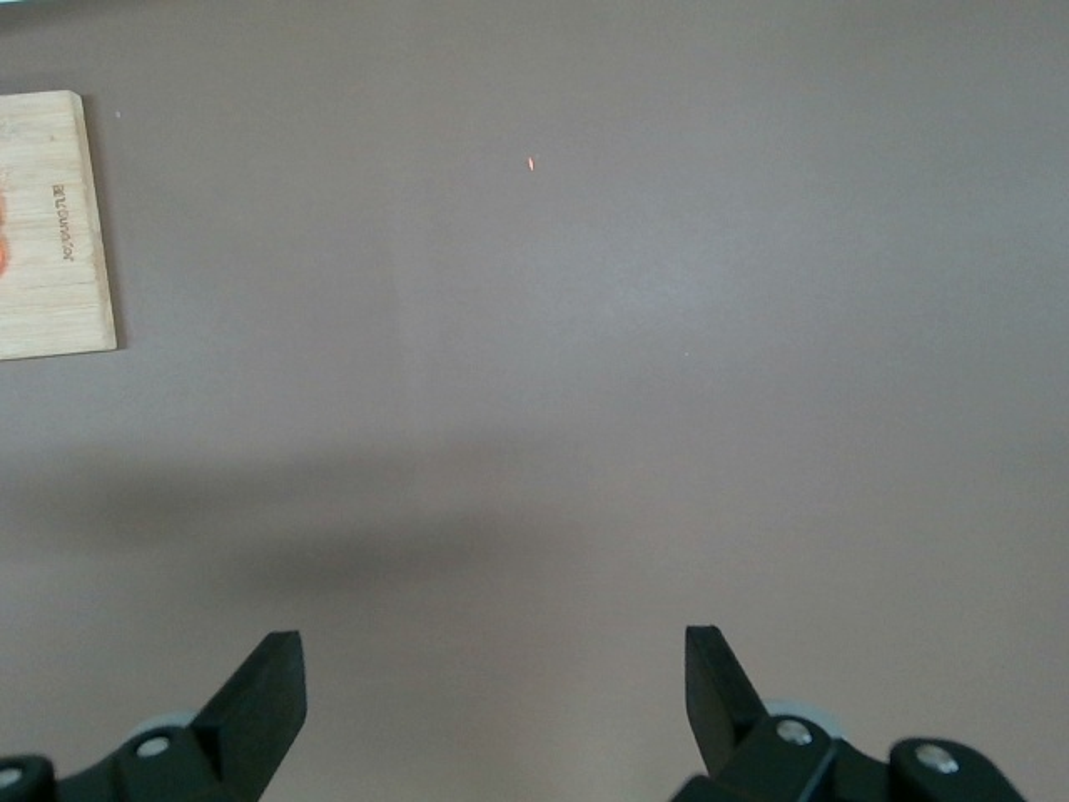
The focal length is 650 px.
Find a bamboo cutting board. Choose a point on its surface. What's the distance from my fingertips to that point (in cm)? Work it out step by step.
Where the fingertips would meet: at (496, 639), depth ≈ 16.4 cm
Bamboo cutting board: at (54, 276), depth ≈ 61.2 cm
Ahead = object depth - fingertip depth = 61.2 - 16.4 = 44.8 cm
Right of the fingertips ≈ -45.2 cm
Down from the fingertips ≈ -18.1 cm
Straight-line distance = sqrt(ahead^2 + right^2 + down^2) = sqrt(44.8^2 + (-45.2)^2 + (-18.1)^2) = 66.2 cm
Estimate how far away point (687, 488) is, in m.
0.632
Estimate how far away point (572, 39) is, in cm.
59.7
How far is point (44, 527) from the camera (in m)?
0.646
